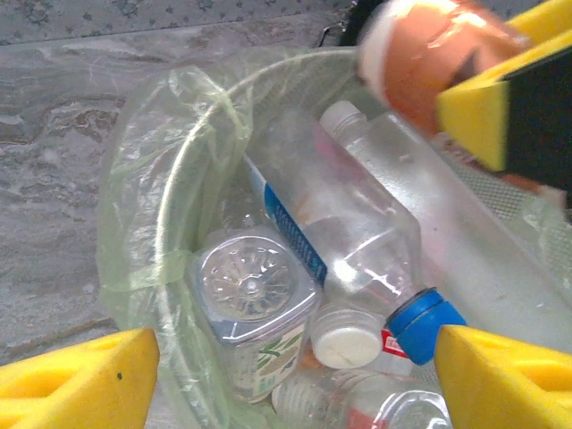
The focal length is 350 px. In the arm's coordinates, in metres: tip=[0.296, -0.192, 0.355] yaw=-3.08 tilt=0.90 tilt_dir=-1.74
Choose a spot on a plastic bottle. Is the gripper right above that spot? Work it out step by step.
Plastic bottle: pixel (356, 239)
Going straight down, the gripper lands at: (250, 356)
Gap right in the picture ≈ 0.042 m
Gap up in the picture ≈ 0.050 m
Picture right, in the arm's axes = (cos(yaw), sin(yaw)) = (cos(-3.08), sin(-3.08)) = (-0.998, -0.062)
Picture up, in the arm's axes = (-sin(yaw), cos(yaw)) = (0.062, -0.998)
Move = gap right × picture right + gap up × picture up = 0.042 × (-0.998, -0.062) + 0.050 × (0.062, -0.998) = (-0.039, -0.053) m
New position = tip + move = (0.296, -0.192) + (-0.039, -0.053) = (0.257, -0.245) m
Distance to move = √((-0.039)² + (-0.053)²) = 0.066 m
Lined up (within 0.02 m)? 0.066 ≥ 0.02, so no
